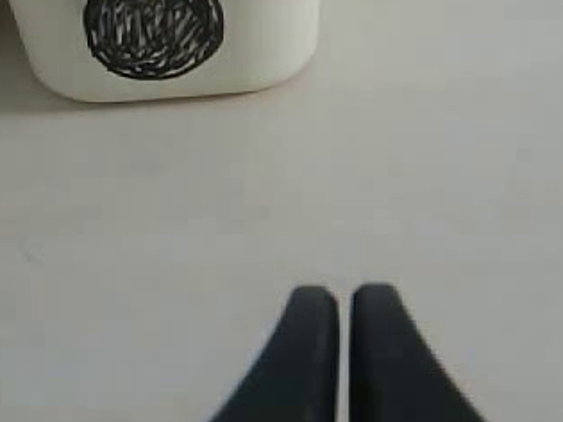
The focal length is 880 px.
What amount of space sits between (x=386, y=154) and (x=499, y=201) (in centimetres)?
6.1

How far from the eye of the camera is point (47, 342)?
0.356m

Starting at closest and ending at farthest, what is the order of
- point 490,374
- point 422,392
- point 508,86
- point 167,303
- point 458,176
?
point 422,392 < point 490,374 < point 167,303 < point 458,176 < point 508,86

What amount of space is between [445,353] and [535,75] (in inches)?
7.98

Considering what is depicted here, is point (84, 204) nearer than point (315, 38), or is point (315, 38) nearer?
point (84, 204)

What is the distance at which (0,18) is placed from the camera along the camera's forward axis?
0.550 meters

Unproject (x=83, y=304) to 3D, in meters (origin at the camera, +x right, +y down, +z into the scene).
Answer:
(-0.079, 0.037, 0.369)

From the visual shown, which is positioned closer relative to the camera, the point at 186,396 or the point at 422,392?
the point at 422,392

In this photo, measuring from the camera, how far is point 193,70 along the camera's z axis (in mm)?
455

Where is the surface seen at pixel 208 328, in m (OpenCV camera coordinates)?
(-0.028, 0.045, 0.355)

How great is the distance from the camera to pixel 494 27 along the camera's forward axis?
0.517 meters

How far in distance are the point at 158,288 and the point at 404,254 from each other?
10.4 cm

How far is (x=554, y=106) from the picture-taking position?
0.452 m

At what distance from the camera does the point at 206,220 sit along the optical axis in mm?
402

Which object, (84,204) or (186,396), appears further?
(84,204)

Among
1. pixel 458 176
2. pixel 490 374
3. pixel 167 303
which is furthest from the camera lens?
pixel 458 176

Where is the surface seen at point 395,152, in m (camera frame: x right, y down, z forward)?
(0.056, -0.028, 0.430)

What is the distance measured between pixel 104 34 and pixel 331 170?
13.0cm

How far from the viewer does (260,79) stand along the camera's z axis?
1.529ft

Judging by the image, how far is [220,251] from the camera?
0.387 metres

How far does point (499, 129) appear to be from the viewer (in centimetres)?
44.0

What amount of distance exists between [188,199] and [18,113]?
0.395ft

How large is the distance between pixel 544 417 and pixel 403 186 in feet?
0.435
